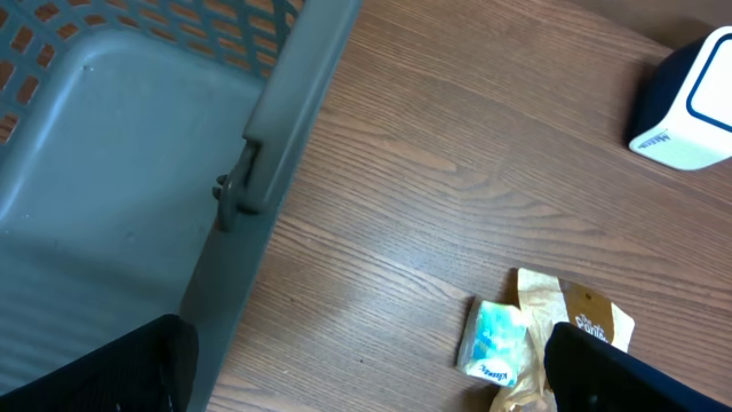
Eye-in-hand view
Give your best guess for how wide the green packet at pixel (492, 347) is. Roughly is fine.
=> Roughly 2 inches.
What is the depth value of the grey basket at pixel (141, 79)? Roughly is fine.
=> Roughly 15 inches.
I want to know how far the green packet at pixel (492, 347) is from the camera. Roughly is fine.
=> Roughly 14 inches.
